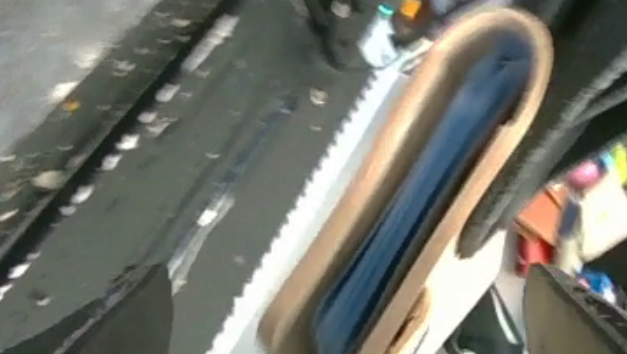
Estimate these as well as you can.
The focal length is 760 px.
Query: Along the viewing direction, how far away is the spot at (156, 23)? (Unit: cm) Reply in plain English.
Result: I'd say 35.9cm.
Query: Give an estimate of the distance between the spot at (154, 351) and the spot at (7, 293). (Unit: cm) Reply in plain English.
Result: Around 18.9cm.
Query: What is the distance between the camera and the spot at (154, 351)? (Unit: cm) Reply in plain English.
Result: The camera is 13.8cm from the spot at (154, 351).
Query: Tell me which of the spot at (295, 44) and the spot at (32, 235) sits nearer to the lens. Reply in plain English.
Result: The spot at (32, 235), by the look of it.
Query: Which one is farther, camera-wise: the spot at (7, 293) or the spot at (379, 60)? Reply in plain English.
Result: My answer is the spot at (379, 60).
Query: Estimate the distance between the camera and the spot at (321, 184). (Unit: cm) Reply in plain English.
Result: It's 46.6cm away.
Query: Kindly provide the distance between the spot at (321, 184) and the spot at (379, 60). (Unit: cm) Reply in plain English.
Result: Roughly 10.0cm in a straight line.
